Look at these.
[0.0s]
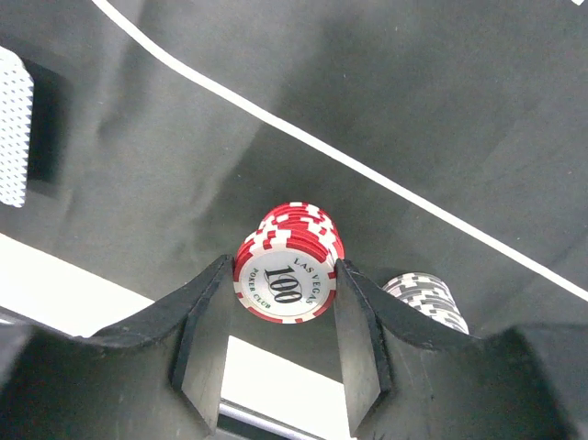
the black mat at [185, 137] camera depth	17 cm
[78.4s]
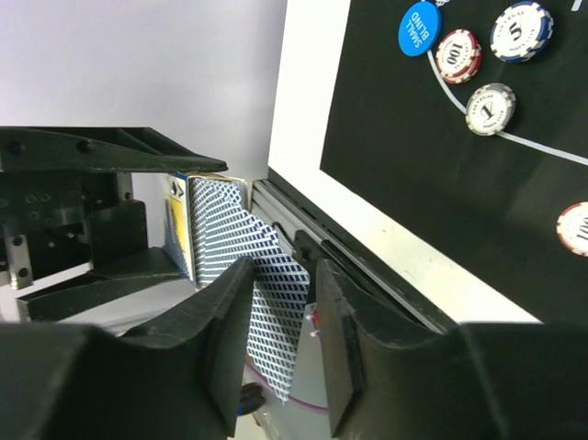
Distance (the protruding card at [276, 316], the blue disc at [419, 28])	34 cm
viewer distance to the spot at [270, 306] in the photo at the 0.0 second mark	14 cm
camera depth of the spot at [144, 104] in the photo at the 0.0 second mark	16 cm
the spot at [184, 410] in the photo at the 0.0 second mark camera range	8 cm
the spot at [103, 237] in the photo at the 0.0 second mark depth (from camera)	20 cm
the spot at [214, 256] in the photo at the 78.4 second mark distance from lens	19 cm
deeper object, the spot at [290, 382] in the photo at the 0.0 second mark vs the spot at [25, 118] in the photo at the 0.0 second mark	the spot at [290, 382] in the photo at the 0.0 second mark
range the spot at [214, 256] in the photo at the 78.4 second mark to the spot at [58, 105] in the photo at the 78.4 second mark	49 cm
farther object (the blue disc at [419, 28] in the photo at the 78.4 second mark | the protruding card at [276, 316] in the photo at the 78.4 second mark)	the blue disc
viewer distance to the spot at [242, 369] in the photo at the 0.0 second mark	24 cm
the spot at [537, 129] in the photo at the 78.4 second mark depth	28 cm
